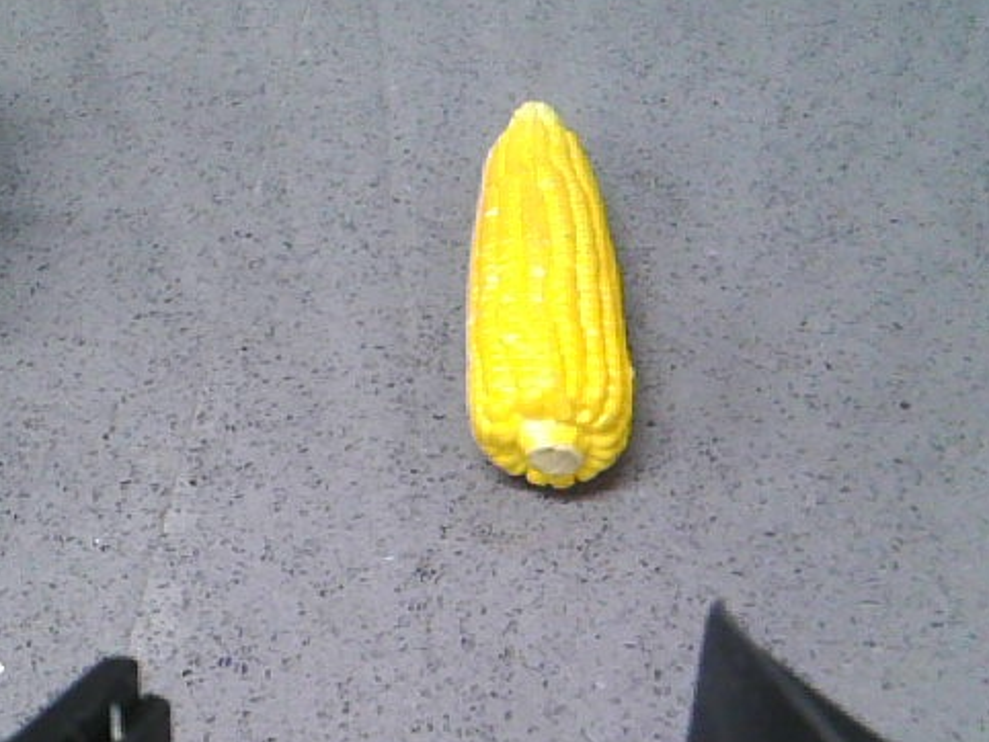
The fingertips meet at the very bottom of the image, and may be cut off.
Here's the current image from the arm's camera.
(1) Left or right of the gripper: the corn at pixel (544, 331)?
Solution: right
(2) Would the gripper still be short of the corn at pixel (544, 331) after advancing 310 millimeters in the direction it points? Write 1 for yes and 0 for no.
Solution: 0
